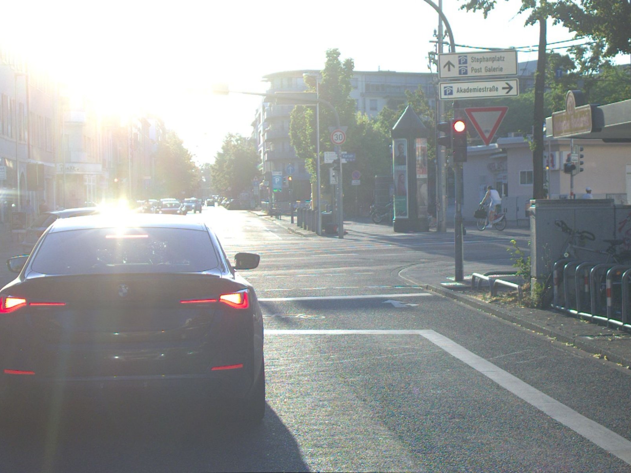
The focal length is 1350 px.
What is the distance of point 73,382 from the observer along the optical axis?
27.4ft

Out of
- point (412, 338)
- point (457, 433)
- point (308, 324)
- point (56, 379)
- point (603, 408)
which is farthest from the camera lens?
point (308, 324)

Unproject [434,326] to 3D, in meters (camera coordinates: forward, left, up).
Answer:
(17.12, -1.51, -1.13)

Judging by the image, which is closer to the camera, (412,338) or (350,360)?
(350,360)

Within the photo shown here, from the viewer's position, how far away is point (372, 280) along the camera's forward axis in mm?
26678

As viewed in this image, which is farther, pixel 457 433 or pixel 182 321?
pixel 457 433

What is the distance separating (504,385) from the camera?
11452mm

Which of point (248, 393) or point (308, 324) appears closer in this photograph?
point (248, 393)

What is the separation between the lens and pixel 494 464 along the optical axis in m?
7.94

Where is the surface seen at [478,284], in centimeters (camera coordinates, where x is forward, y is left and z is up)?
(2430, -294, -86)

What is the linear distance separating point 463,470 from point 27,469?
98.9 inches

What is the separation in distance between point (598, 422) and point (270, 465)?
2761mm

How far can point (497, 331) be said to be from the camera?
16.4 m

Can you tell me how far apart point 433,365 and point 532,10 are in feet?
27.2

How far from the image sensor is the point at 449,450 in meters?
8.48

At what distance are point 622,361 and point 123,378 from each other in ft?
21.6

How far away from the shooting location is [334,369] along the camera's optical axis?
12454mm

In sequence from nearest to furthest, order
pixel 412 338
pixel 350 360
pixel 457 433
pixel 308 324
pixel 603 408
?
1. pixel 457 433
2. pixel 603 408
3. pixel 350 360
4. pixel 412 338
5. pixel 308 324

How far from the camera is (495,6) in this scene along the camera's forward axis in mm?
19669

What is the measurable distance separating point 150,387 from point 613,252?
11.4 m

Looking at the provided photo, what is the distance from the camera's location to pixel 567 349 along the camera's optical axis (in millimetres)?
14432

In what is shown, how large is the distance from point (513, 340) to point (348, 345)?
6.62 feet

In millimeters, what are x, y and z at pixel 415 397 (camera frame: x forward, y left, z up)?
(10825, -804, -1277)
